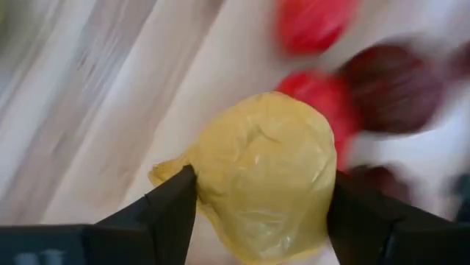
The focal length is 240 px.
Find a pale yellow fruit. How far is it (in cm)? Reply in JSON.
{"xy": [265, 173], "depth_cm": 8.4}
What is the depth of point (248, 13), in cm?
19.5
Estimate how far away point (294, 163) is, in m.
0.084
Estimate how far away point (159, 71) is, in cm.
18.1
